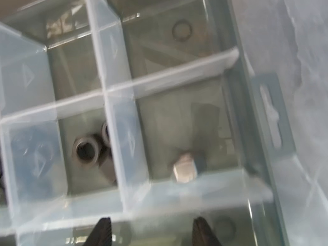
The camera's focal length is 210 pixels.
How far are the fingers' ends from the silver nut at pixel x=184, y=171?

Approx. 2.0 in.

